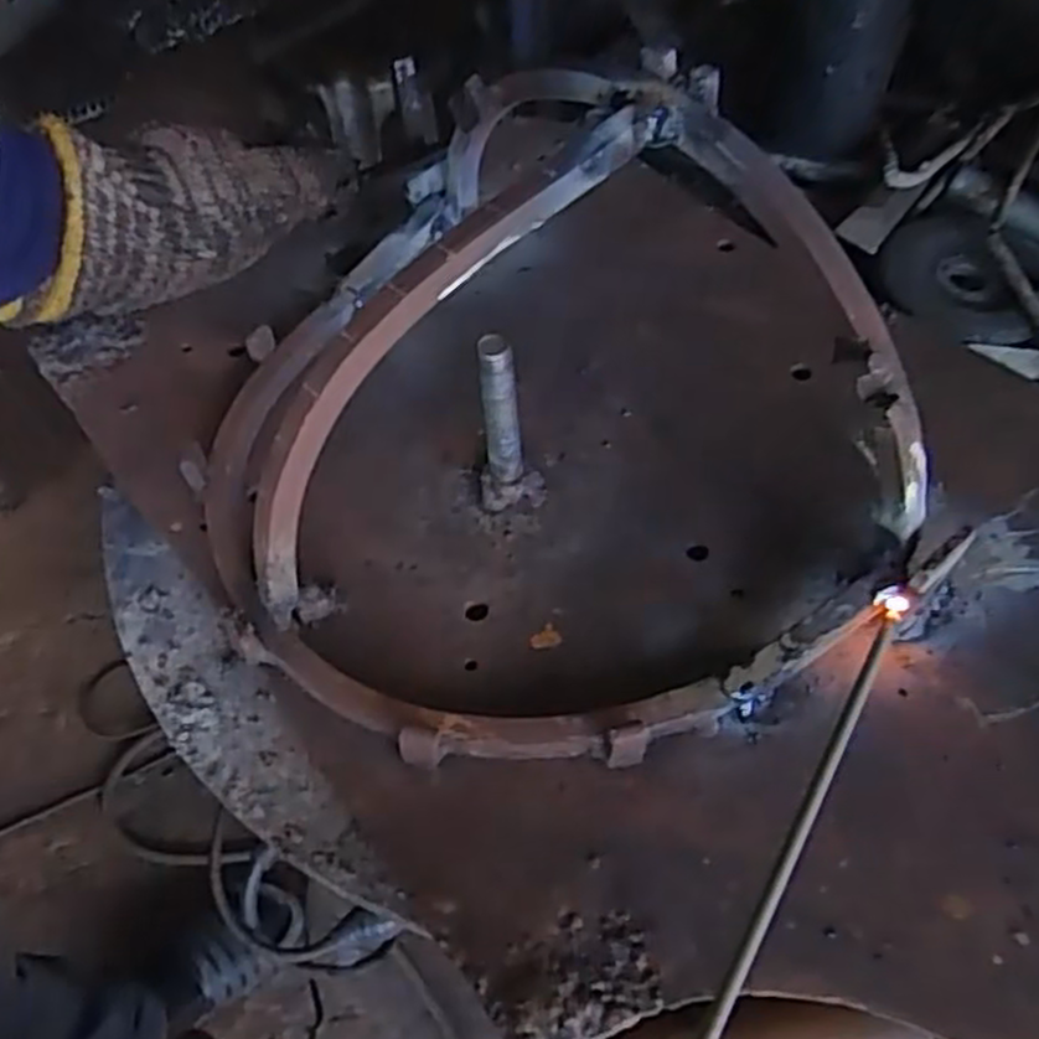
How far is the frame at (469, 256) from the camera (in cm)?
30.0
